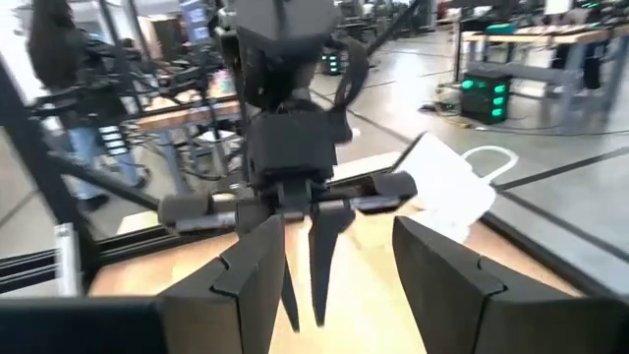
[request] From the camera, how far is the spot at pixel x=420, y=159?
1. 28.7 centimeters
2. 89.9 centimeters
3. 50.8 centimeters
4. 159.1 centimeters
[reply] 3
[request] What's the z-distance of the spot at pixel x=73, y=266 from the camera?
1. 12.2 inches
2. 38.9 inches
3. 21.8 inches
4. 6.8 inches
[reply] 3
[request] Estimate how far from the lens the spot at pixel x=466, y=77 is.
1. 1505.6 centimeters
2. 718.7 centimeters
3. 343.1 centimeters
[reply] 3
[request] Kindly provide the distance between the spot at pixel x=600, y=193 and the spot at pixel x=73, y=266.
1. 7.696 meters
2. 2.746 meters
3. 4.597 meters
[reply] 2
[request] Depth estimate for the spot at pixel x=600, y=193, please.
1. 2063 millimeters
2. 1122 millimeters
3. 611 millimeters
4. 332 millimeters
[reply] 1
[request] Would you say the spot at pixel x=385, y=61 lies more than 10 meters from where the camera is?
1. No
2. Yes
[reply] 1
